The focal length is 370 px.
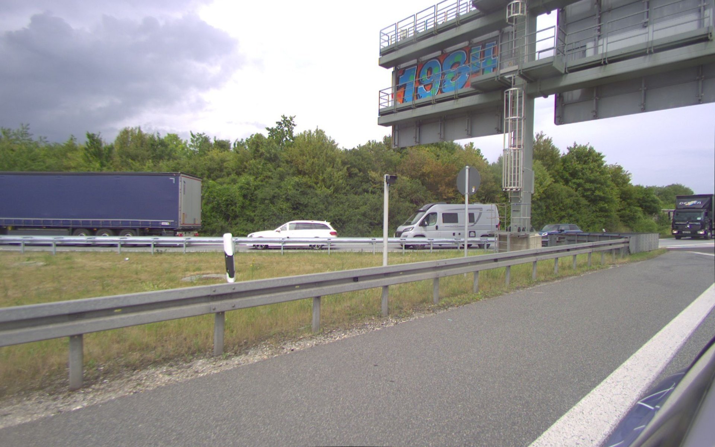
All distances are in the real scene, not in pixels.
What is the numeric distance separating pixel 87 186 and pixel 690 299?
25.0m

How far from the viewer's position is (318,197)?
27860 millimetres

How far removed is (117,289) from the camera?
28.8ft

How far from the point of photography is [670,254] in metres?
15.5

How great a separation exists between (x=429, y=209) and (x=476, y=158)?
50.0 feet

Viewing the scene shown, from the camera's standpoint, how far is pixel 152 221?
20.1 m

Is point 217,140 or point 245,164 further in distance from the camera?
point 217,140

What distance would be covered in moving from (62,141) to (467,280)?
43452 millimetres

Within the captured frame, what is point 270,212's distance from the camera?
27.1 metres

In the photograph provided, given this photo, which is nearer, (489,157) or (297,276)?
(297,276)

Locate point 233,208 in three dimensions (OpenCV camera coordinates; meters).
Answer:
(-8.86, -0.76, 27.53)

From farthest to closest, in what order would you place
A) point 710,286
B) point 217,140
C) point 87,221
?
point 217,140 → point 87,221 → point 710,286

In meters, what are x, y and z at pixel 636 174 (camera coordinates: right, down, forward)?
(33.25, -5.11, 43.37)

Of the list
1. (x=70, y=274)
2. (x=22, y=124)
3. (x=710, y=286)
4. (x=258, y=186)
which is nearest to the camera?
(x=710, y=286)

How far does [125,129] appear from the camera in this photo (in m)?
33.9

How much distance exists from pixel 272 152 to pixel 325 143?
4441mm

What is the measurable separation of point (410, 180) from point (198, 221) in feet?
59.6

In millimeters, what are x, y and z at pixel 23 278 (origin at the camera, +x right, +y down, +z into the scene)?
(-8341, 1442, 9369)

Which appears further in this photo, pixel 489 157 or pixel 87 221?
pixel 489 157

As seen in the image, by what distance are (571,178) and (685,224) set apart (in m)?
9.87

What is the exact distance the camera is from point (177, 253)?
15096 millimetres

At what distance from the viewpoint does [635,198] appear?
1673 inches

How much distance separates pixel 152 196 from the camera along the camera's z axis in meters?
20.1
